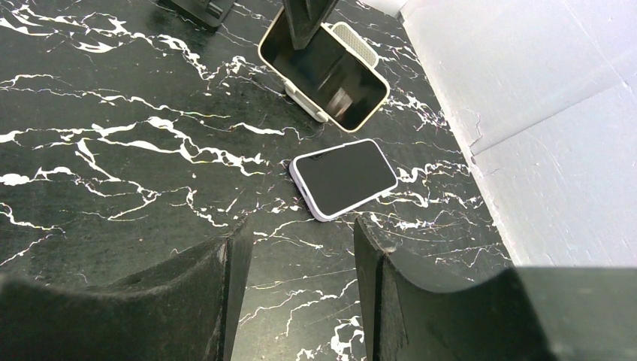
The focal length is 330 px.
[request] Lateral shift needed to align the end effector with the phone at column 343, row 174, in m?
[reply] right 0.039 meters
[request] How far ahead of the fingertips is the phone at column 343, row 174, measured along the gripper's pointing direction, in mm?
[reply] 169 millimeters
